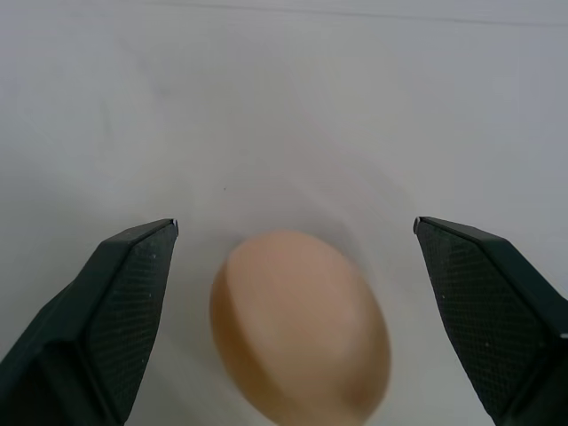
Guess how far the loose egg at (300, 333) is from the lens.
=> I'd say 8.0cm.
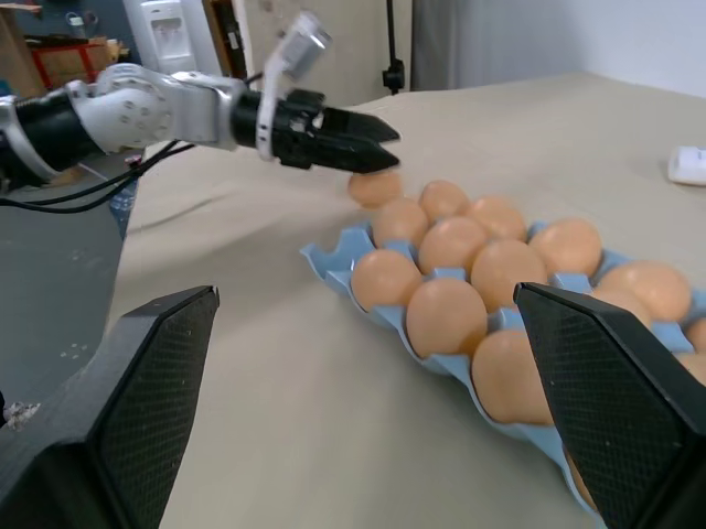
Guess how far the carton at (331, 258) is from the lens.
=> I'd say 29.7cm.
